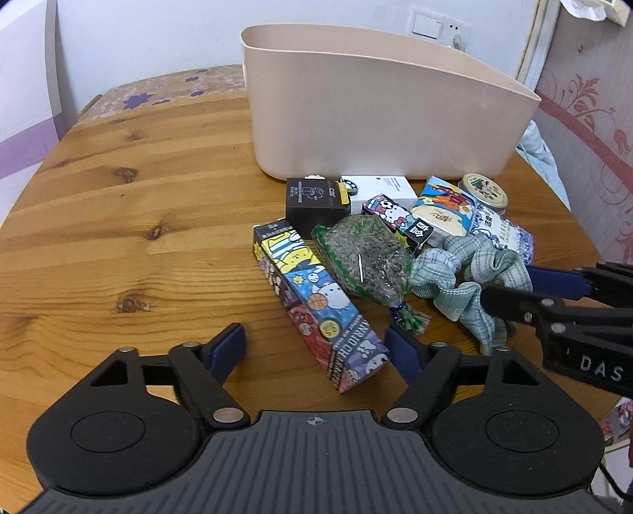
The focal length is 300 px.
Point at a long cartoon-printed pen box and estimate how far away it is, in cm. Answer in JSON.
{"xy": [343, 343], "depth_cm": 14.3}
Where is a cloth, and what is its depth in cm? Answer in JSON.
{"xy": [434, 270], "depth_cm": 17.8}
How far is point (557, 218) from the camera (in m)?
0.273
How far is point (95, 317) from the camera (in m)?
0.157
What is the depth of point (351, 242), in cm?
17.7
